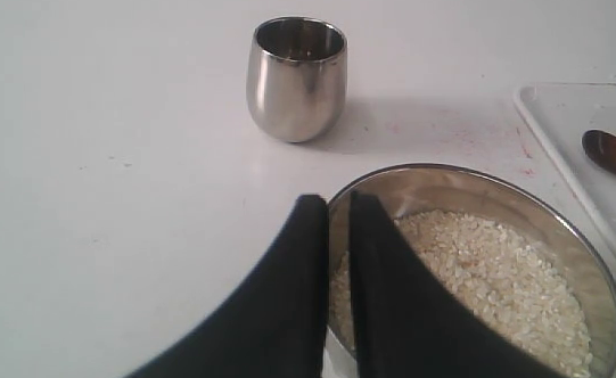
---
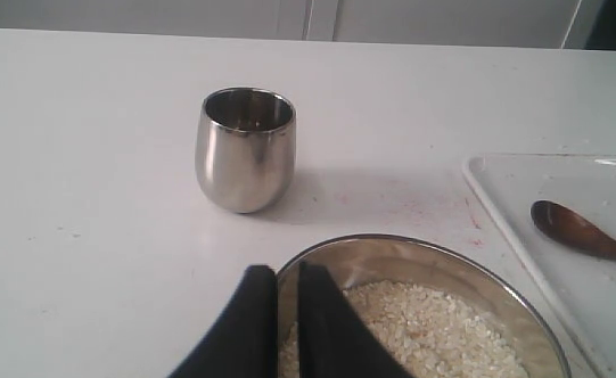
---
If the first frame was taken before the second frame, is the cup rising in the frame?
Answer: No.
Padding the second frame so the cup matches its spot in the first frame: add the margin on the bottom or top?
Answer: Bottom.
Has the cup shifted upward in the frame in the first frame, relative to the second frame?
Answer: Yes.
